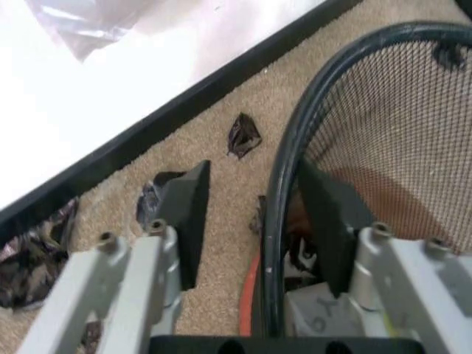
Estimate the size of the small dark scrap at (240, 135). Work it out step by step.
True span ≈ 5.0 cm
Edges: (230, 130), (258, 144)
Span in the image = √((258 - 230)² + (144 - 130)²) = 31 px
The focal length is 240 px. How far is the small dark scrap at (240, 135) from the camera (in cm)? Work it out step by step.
Depth = focal length · true span / span in the image = 240 · 5.0 / 31 = 38.7 cm
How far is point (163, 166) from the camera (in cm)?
36.1
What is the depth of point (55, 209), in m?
0.316
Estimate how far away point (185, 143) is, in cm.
37.7
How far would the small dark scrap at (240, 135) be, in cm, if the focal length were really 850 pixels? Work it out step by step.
Depth = focal length · true span / span in the image = 850 · 5.0 / 31 = 137.1 cm
